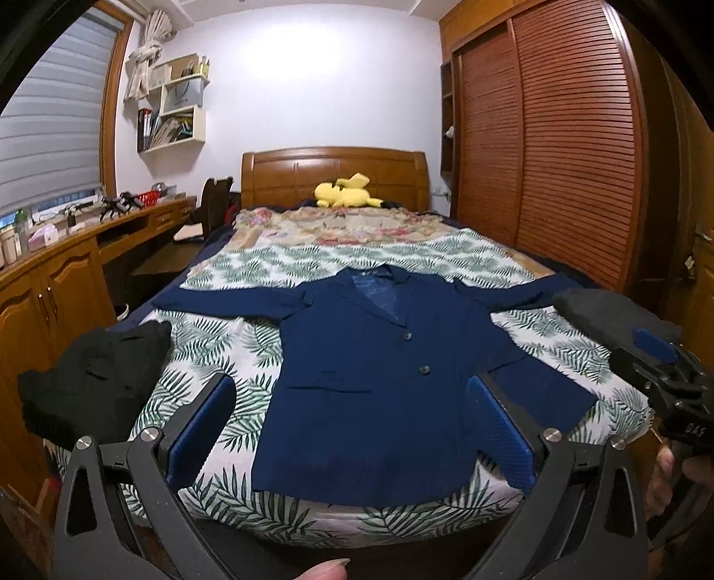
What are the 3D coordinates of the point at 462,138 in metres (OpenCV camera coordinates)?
(0.746, -1.090, 1.517)

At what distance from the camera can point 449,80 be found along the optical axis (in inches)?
61.07

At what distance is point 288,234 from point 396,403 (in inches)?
45.77

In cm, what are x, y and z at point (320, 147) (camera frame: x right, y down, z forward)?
(-22.9, -112.8, 180.5)

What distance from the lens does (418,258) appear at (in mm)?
977

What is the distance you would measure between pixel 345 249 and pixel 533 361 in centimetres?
83.1

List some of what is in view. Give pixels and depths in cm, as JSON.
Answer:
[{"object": "bed", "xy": [214, 357], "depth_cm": 44.7}]

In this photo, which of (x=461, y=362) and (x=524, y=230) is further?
(x=524, y=230)

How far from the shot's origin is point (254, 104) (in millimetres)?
1599

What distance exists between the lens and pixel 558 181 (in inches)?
31.75

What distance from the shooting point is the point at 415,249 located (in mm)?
1084

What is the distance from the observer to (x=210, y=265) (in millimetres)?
929

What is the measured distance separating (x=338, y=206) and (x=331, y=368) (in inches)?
58.65

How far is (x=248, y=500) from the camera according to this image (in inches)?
8.54

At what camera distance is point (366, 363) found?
0.440m

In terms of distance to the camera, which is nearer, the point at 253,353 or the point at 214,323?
the point at 253,353

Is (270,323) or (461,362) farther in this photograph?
(270,323)

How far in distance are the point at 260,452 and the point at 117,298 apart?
53.76 inches
